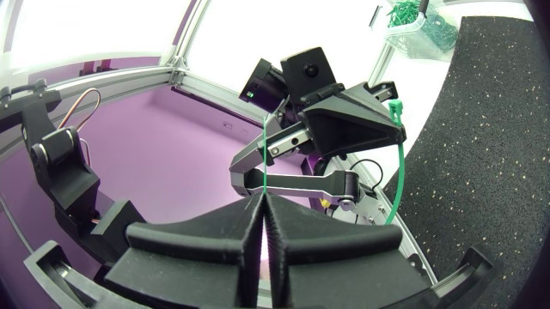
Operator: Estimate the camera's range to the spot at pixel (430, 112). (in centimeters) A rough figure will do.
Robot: Around 36 centimeters
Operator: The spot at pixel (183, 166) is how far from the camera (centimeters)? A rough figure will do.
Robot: Around 204 centimeters
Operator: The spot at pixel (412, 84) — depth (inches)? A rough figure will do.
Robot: Around 18 inches
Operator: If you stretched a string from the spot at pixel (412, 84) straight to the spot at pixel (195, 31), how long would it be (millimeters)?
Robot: Around 810 millimeters
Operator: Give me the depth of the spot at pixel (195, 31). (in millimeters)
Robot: Around 648 millimeters
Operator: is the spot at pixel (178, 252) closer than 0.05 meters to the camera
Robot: Yes
